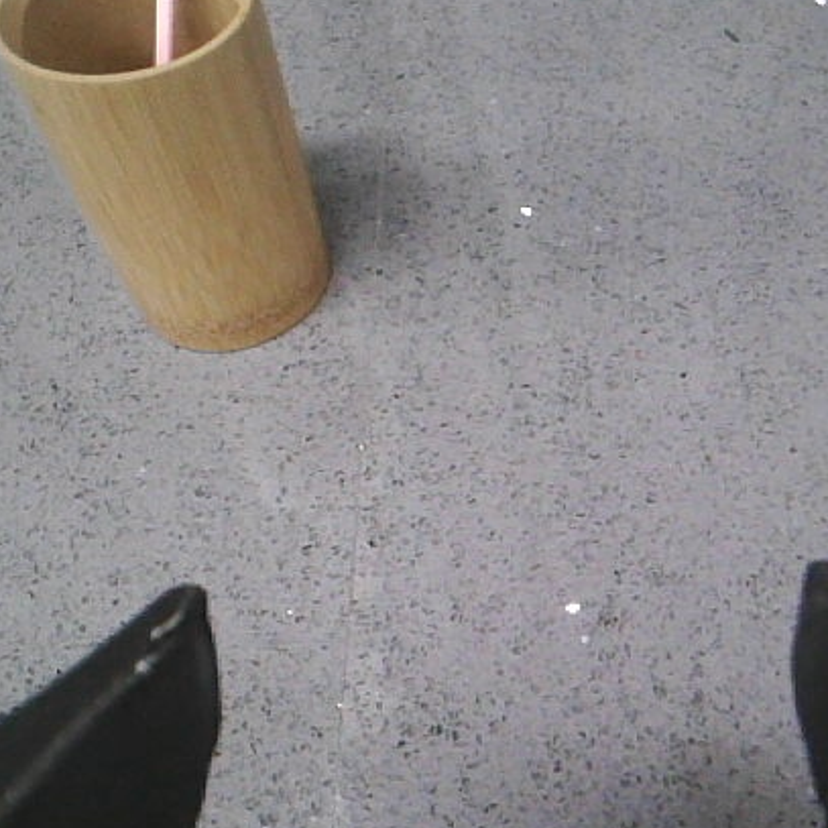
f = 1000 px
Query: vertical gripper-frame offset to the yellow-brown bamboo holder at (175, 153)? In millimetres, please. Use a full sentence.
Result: In the gripper's frame, the yellow-brown bamboo holder sits relative to its pointing line, up or down, at 26 mm up.
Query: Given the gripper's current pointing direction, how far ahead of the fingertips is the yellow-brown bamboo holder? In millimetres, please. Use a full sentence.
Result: The gripper's remaining advance to be level with the yellow-brown bamboo holder is 212 mm.
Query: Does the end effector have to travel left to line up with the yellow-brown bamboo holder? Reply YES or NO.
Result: YES
